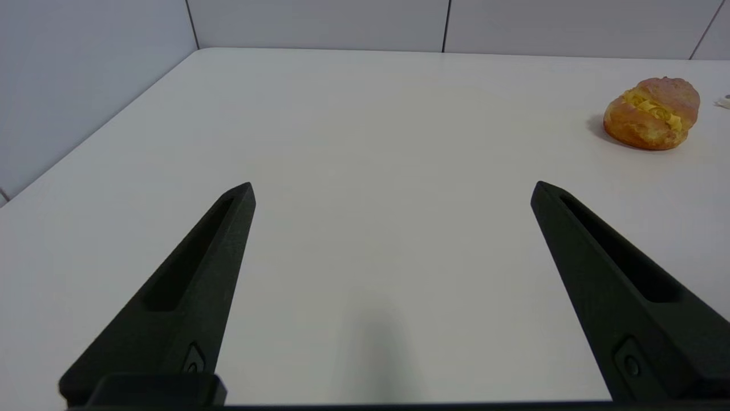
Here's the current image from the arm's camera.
Give a pixel on the round orange-and-pink cream-puff pastry, and its distance along the optical axis in centimetres.
(652,113), 35.8 centimeters
